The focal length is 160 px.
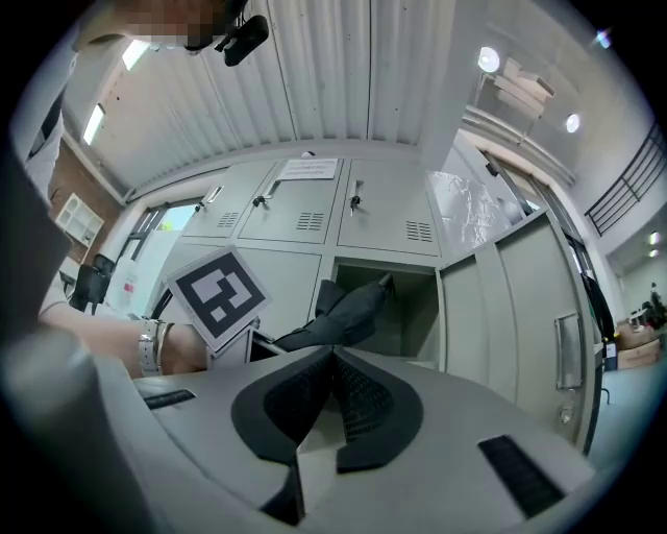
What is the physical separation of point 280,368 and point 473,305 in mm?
318

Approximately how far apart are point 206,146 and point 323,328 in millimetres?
2492

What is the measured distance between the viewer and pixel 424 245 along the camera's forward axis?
1.158 ft

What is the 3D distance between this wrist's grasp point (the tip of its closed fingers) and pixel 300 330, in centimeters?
9.0

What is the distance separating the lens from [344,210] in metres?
0.418

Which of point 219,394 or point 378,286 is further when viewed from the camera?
point 378,286

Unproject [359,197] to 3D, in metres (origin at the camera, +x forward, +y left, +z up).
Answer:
(0.392, -0.067, 0.180)

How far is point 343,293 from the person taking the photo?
0.787ft

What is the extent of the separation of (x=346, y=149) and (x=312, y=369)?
5.427 ft

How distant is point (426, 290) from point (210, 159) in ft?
8.488

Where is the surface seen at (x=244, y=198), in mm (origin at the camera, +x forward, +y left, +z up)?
(482, 311, 234)

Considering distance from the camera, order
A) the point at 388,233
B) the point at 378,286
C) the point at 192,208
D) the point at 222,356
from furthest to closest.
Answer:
the point at 192,208 > the point at 388,233 > the point at 378,286 > the point at 222,356

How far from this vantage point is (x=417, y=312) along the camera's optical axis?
0.500m

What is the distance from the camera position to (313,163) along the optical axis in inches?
21.37

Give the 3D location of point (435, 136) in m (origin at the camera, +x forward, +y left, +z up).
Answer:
(0.920, -0.815, 1.043)

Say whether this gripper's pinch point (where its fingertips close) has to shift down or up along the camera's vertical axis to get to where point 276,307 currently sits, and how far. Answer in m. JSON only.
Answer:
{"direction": "down", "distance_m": 0.033}

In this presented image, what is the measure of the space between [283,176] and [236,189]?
19.9cm

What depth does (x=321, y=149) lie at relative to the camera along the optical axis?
4.237 ft

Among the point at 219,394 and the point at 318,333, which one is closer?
the point at 219,394

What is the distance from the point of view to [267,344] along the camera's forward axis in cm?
12.1

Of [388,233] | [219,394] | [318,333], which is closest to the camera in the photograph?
[219,394]

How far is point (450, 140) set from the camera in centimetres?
90.0

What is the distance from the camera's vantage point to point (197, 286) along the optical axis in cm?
9.1

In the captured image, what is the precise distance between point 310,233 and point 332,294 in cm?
21.0

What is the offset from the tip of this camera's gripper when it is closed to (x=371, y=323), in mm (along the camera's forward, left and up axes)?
(105, -60, -29)

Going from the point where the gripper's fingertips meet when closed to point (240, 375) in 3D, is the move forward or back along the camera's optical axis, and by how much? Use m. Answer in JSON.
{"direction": "back", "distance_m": 0.049}

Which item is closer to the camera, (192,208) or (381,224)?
(381,224)
